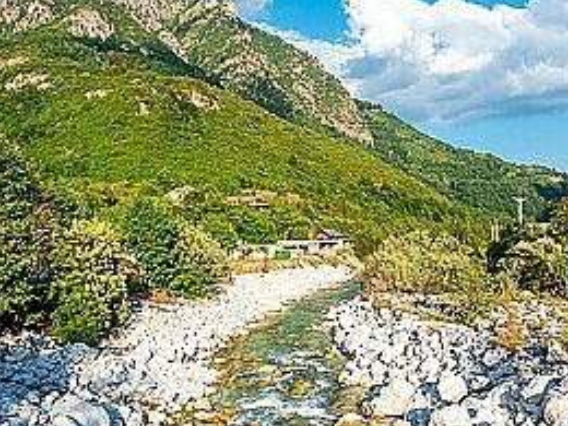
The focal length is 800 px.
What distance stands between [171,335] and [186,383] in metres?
5.41

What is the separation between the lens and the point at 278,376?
18.5m

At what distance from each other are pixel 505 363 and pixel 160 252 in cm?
1658

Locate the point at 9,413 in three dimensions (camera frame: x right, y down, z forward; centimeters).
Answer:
(-439, 324, 1301)

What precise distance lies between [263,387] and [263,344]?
589cm

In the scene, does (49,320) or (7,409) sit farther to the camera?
(49,320)

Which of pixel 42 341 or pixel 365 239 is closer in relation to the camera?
pixel 42 341

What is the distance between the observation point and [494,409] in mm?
13341

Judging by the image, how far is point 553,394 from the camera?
13.0 meters

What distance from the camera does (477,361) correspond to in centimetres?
1670

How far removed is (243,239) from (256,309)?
29.0 metres

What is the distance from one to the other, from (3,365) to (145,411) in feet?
10.8

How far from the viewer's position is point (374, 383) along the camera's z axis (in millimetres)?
16928

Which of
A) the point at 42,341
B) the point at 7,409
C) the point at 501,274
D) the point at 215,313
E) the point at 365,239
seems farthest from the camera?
the point at 365,239

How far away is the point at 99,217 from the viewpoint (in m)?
30.5

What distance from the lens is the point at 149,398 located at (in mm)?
15545

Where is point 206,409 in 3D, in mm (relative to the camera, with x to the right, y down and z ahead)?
(-1492, 3817, 15502)

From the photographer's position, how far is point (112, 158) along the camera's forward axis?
77.3 m

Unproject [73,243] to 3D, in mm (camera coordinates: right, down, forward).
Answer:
(-5115, 765, 19809)

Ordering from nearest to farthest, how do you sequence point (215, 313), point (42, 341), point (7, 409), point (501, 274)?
point (7, 409), point (42, 341), point (501, 274), point (215, 313)

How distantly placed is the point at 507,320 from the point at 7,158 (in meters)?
11.9

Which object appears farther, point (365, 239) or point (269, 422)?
point (365, 239)

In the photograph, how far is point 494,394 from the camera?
1408 centimetres
